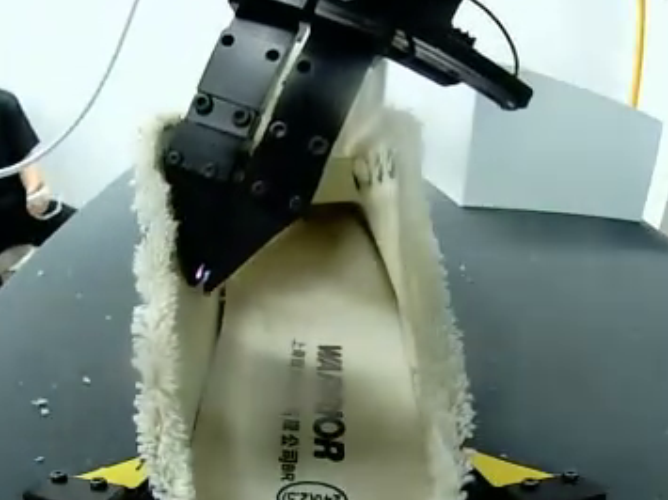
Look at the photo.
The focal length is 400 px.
> How far from the camera would you say the spot at 556,158 is, in centimetres?
35.5 centimeters
> How far from the camera would you say the spot at 431,196 is, in centimetres?
38.3 centimeters
> How far from the camera would you say the spot at 125,444 is, in centimetres?
11.5 centimeters
> How far from the camera would you say the spot at 569,281 is, in centimetres?
24.6 centimeters
> How far from the camera would you say the spot at 471,51 is, in centimetres?
11.0 centimeters
